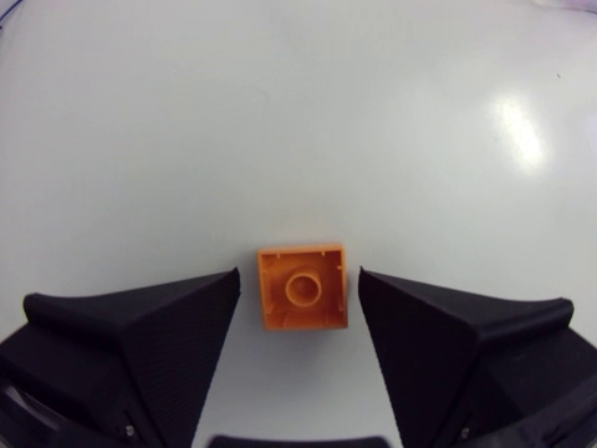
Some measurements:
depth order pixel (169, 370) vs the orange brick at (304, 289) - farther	the orange brick at (304, 289)
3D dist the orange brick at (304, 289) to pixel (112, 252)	108 millimetres
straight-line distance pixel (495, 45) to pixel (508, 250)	117 millimetres
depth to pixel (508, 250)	114 millimetres
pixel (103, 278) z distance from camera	134 millimetres
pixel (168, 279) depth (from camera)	130 millimetres
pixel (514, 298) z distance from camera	114 millimetres
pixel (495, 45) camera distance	109 millimetres
